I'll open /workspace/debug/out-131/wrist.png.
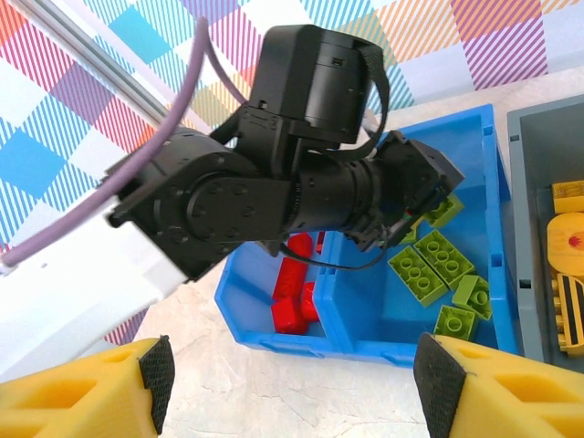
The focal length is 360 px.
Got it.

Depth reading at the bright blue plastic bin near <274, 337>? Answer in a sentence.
Looking through the camera, the bright blue plastic bin near <274, 337> is about 417 mm away.
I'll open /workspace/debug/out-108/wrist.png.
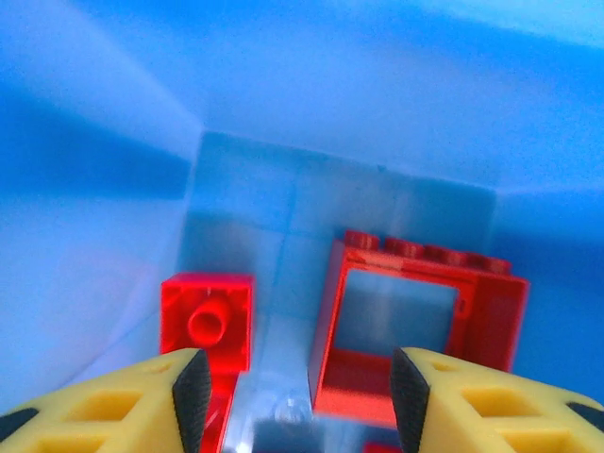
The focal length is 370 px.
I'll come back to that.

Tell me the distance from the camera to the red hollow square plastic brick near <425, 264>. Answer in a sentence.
The camera depth at the red hollow square plastic brick near <425, 264> is 126 mm.
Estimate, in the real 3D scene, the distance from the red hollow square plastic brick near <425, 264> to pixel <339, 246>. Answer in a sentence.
From the red hollow square plastic brick near <425, 264> to pixel <339, 246> it is 31 mm.
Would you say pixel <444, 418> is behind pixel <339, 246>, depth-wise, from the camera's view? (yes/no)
no
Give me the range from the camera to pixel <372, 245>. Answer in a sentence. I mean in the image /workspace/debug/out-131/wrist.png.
From where the picture was taken, pixel <372, 245> is about 296 mm away.
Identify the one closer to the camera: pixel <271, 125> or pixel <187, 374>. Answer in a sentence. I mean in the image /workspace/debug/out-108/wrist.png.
Looking at pixel <271, 125> and pixel <187, 374>, the camera sits closer to pixel <187, 374>.
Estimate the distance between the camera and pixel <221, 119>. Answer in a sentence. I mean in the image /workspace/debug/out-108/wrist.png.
From the lens, pixel <221, 119> is about 129 mm away.
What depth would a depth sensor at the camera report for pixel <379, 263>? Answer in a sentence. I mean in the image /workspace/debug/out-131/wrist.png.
The range from the camera to pixel <379, 263> is 423 mm.
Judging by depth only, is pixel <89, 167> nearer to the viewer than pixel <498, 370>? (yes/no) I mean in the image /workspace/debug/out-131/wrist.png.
no
